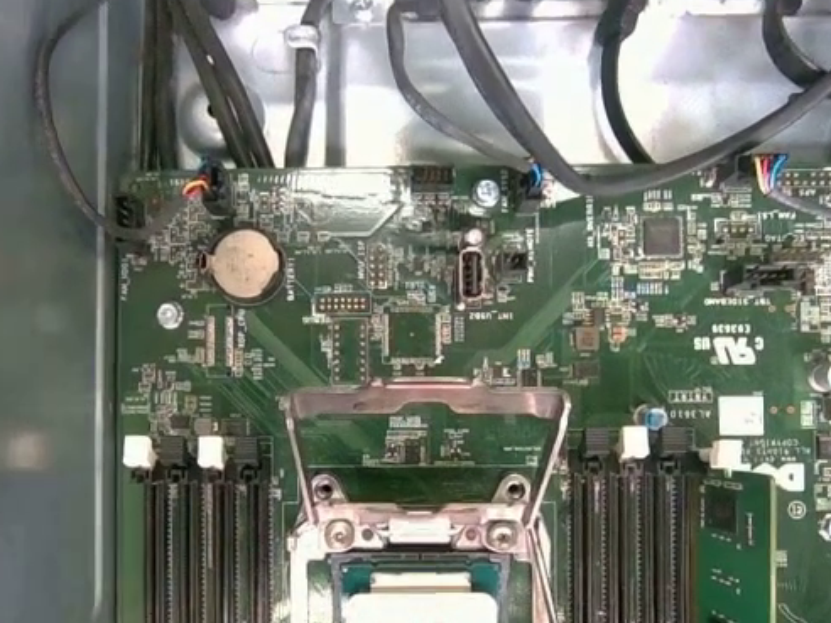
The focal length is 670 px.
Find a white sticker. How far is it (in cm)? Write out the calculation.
Pixel: (740, 414)
Edges: (718, 416), (764, 416)
Span in pixels = 764 - 718 = 46 px
Real span: about 1.3 cm
Distance from the camera = focal length * real span / span in pixels = 670 * 1.3 / 46 = 18.9 cm
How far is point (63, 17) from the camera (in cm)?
17.3
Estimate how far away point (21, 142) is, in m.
0.154
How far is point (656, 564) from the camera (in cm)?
19.1
